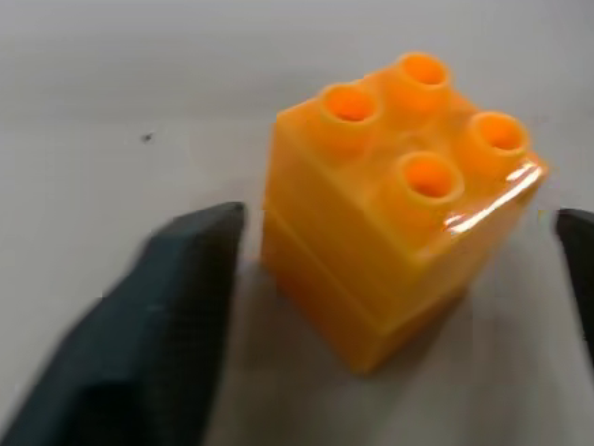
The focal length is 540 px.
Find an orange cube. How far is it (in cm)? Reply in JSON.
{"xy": [398, 182], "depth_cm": 7.2}
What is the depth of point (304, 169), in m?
0.081
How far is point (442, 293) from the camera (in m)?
0.087
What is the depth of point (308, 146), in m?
0.079
